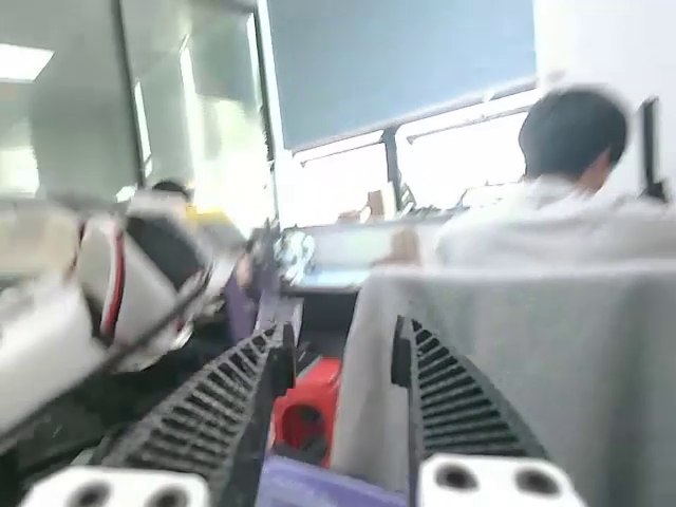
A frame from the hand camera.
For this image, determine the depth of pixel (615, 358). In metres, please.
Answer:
~0.526 m
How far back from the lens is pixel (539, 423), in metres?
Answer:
~0.556 m
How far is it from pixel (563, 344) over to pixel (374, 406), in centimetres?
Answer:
~24.0 cm
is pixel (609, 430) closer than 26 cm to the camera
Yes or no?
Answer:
no
